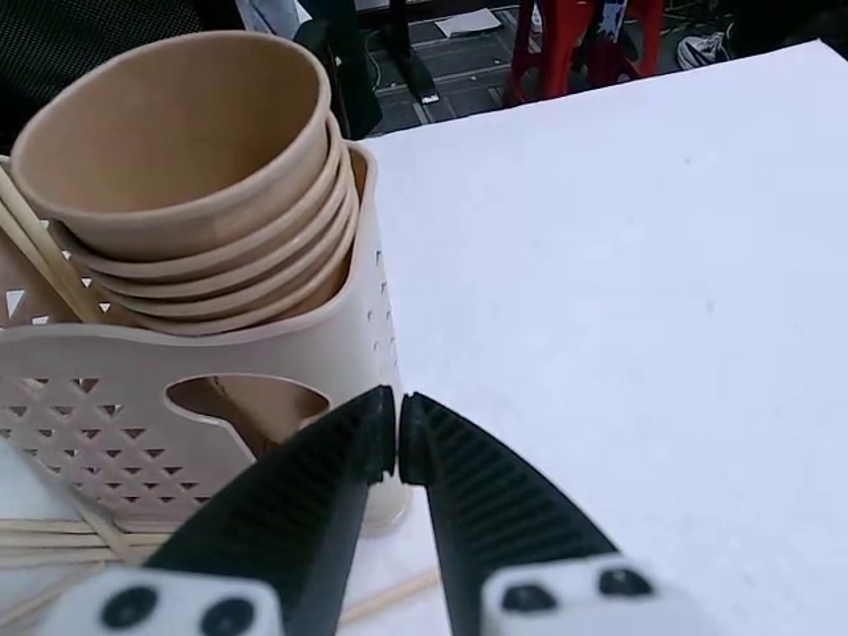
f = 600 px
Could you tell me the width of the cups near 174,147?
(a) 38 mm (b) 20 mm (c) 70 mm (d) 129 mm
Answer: (c)
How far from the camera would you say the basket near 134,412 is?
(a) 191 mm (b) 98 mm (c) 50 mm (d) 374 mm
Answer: (a)
